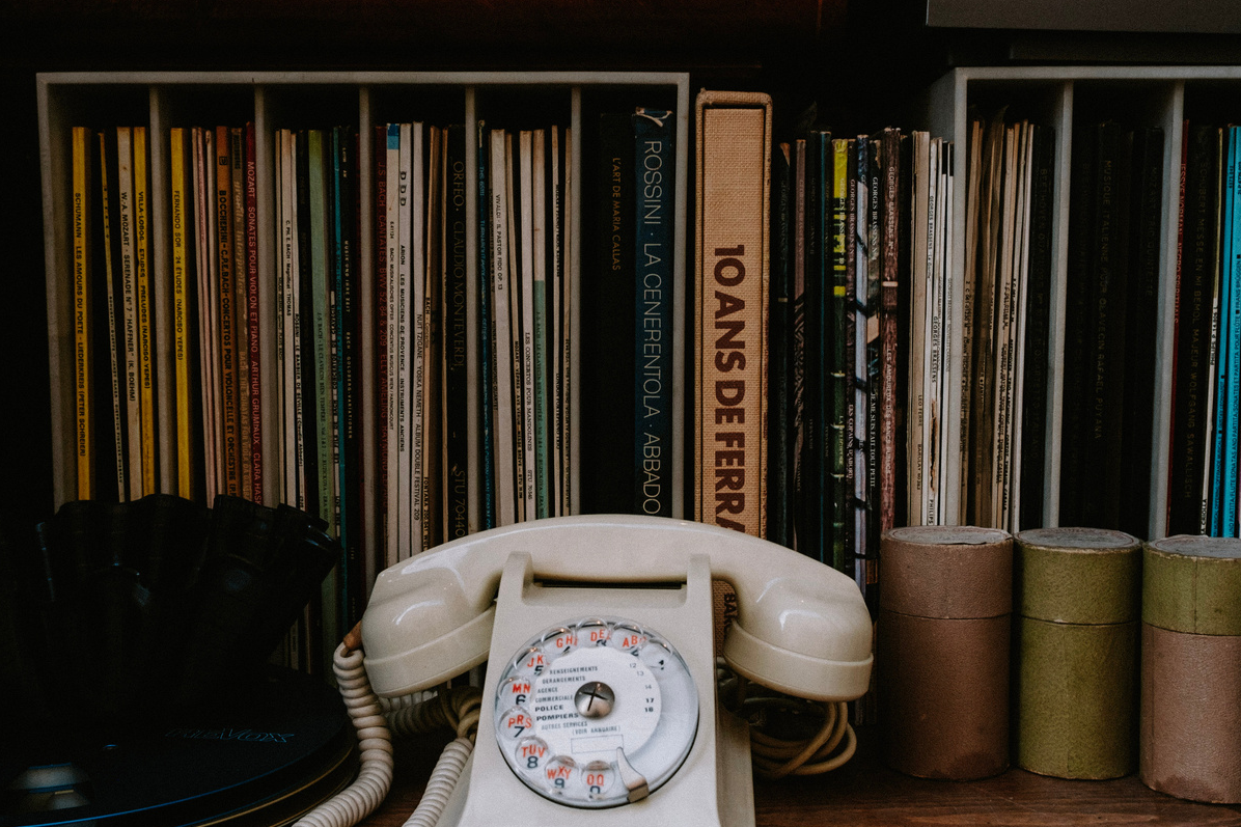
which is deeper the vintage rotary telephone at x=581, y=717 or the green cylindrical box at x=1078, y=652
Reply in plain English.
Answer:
Seen from the camera, of the vintage rotary telephone at x=581, y=717 and the green cylindrical box at x=1078, y=652 the further one is the green cylindrical box.
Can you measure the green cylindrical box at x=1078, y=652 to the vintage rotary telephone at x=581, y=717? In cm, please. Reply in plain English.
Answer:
Between the green cylindrical box at x=1078, y=652 and the vintage rotary telephone at x=581, y=717, the distance is 25 cm.
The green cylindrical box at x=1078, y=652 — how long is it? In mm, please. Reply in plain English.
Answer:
Lengthwise, the green cylindrical box at x=1078, y=652 comes in at around 123 mm.
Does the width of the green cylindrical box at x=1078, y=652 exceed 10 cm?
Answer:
No.
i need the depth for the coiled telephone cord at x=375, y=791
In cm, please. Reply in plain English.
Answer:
Looking through the camera, the coiled telephone cord at x=375, y=791 is about 60 cm away.
